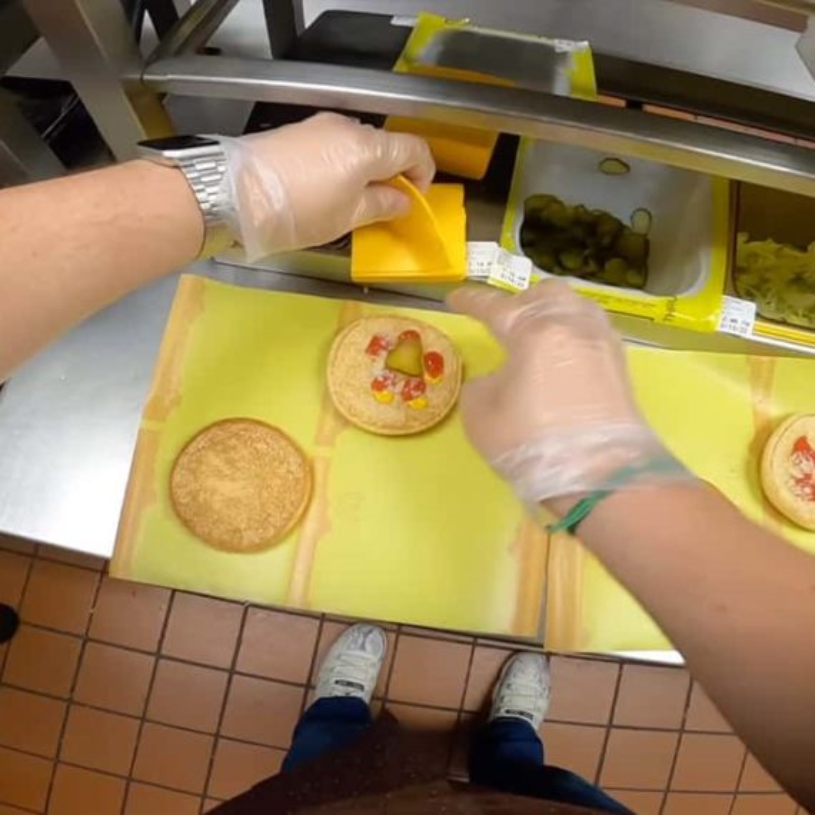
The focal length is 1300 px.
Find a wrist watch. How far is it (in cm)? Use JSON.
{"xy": [200, 182], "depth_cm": 83.3}
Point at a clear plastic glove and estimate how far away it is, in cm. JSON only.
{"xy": [558, 398], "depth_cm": 77.6}
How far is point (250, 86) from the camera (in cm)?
83.7
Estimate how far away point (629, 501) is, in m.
0.732
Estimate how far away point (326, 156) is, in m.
0.867
